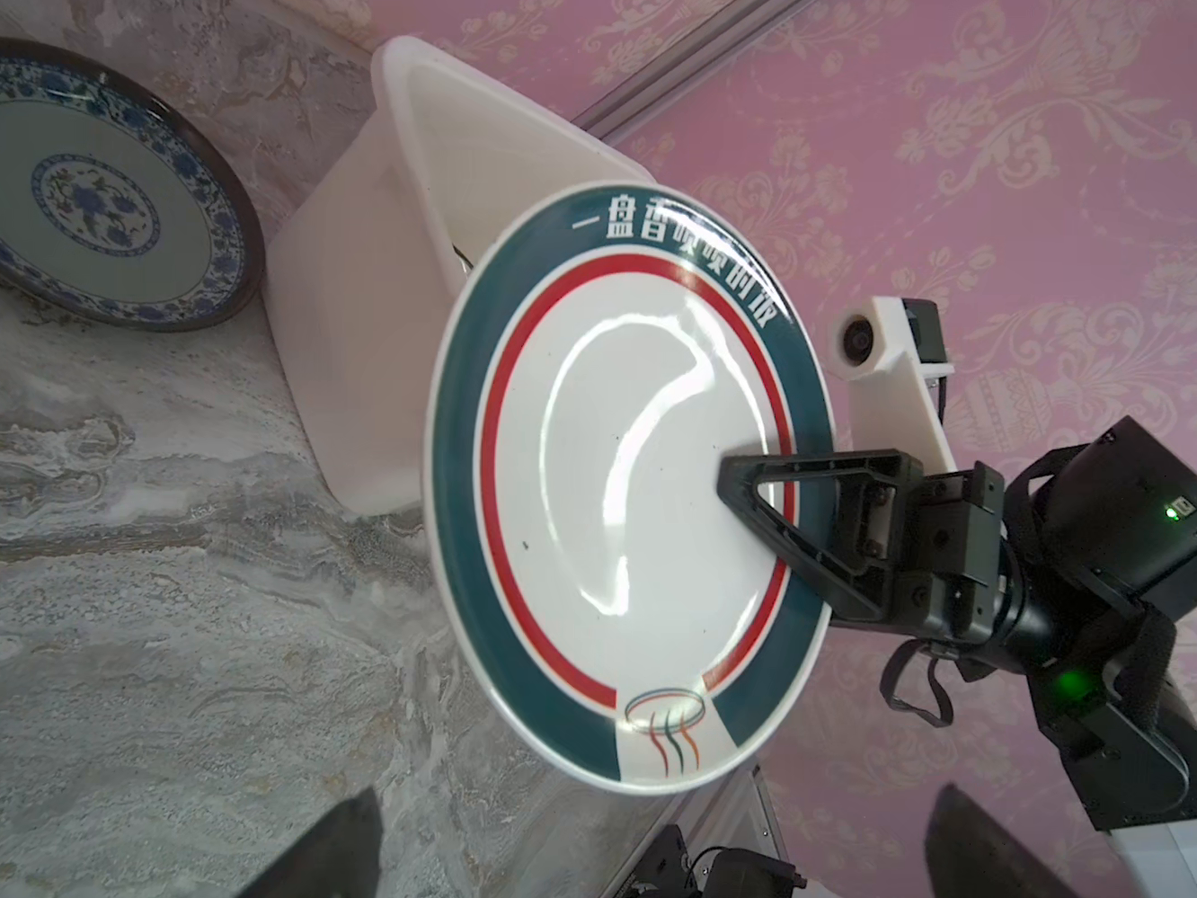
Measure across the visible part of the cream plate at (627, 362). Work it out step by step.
Actual span ~ 17.2 cm
Opposite edges: (618, 790), (636, 184)
Apparent span = sqrt((636 - 618)**2 + (790 - 184)**2) = 606 px
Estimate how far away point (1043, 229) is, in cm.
59.3
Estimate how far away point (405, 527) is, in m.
0.45
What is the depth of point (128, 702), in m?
0.29
